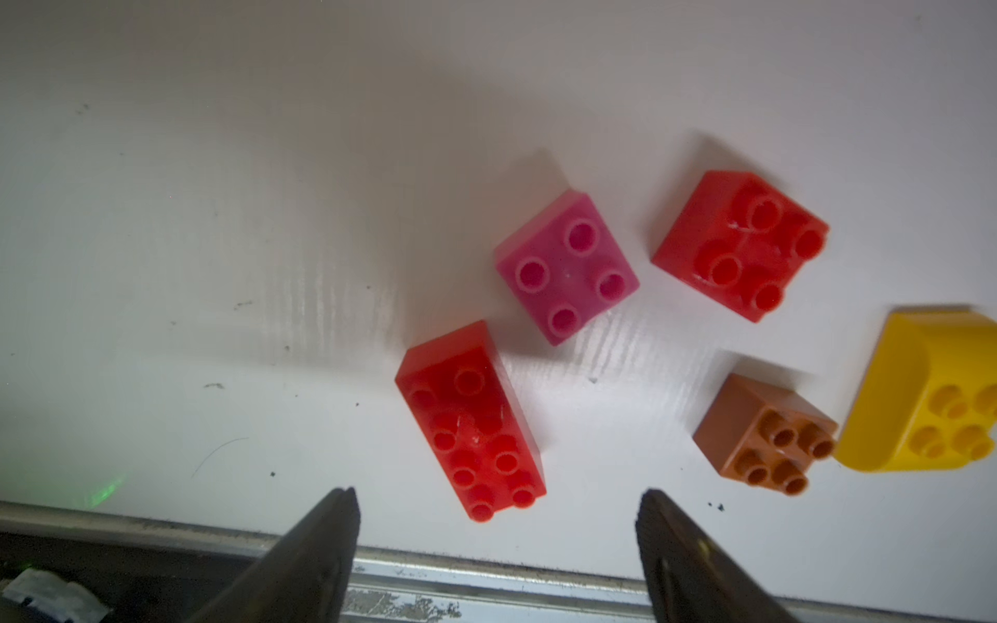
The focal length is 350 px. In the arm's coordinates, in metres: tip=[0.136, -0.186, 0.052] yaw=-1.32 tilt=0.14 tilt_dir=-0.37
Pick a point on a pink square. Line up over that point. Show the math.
Pink square: at (567, 267)
Spot straight below the gripper: (491, 443)
Offset right in the picture ≈ 0.023 m
Offset up in the picture ≈ 0.056 m
Picture right, in the arm's axes = (cos(yaw), sin(yaw)) = (cos(-1.32), sin(-1.32)) = (0.248, -0.969)
Picture up, in the arm's axes = (-sin(yaw), cos(yaw)) = (0.969, 0.248)
Move = offset right · picture right + offset up · picture up = 0.023 · (0.248, -0.969) + 0.056 · (0.969, 0.248) = (0.060, -0.008) m
Target = tip + move = (0.136, -0.186) + (0.060, -0.008) = (0.196, -0.194) m
Distance to move = √(0.060² + (-0.008)²) = 0.061 m
Lined up before moving (within 0.02 m)? 0.061 ≥ 0.02, so no
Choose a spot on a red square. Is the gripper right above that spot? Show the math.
Red square: at (739, 242)
Spot straight below the gripper: (491, 443)
Offset right in the picture ≈ 0.071 m
Offset up in the picture ≈ 0.062 m
Picture right, in the arm's axes = (cos(yaw), sin(yaw)) = (cos(-1.32), sin(-1.32)) = (0.248, -0.969)
Picture up, in the arm's axes = (-sin(yaw), cos(yaw)) = (0.969, 0.248)
Move = offset right · picture right + offset up · picture up = 0.071 · (0.248, -0.969) + 0.062 · (0.969, 0.248) = (0.078, -0.053) m
Target = tip + move = (0.136, -0.186) + (0.078, -0.053) = (0.214, -0.239) m
Distance to move = √(0.078² + (-0.053)²) = 0.094 m
Lined up (within 0.02 m)? 0.094 ≥ 0.02, so no
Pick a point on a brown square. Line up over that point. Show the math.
Brown square: at (766, 432)
Spot straight below the gripper: (491, 443)
Offset right in the picture ≈ 0.096 m
Offset up in the picture ≈ 0.000 m
Picture right, in the arm's axes = (cos(yaw), sin(yaw)) = (cos(-1.32), sin(-1.32)) = (0.248, -0.969)
Picture up, in the arm's axes = (-sin(yaw), cos(yaw)) = (0.969, 0.248)
Move = offset right · picture right + offset up · picture up = 0.096 · (0.248, -0.969) + 0.000 · (0.969, 0.248) = (0.024, -0.093) m
Target = tip + move = (0.136, -0.186) + (0.024, -0.093) = (0.160, -0.279) m
Distance to move = √(0.024² + (-0.093)²) = 0.096 m
Lined up before moving (within 0.02 m)? 0.096 ≥ 0.02, so no
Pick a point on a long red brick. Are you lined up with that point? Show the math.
Long red brick: at (469, 420)
Spot straight below the gripper: (491, 443)
Offset right in the picture ≈ -0.006 m
Offset up in the picture ≈ 0.008 m
Picture right, in the arm's axes = (cos(yaw), sin(yaw)) = (cos(-1.32), sin(-1.32)) = (0.248, -0.969)
Picture up, in the arm's axes = (-sin(yaw), cos(yaw)) = (0.969, 0.248)
Move = offset right · picture right + offset up · picture up = -0.006 · (0.248, -0.969) + 0.008 · (0.969, 0.248) = (0.006, 0.008) m
Target = tip + move = (0.136, -0.186) + (0.006, 0.008) = (0.142, -0.178) m
Distance to move = √(0.006² + 0.008²) = 0.010 m
Lined up (within 0.02 m)? 0.010 < 0.02, so yes
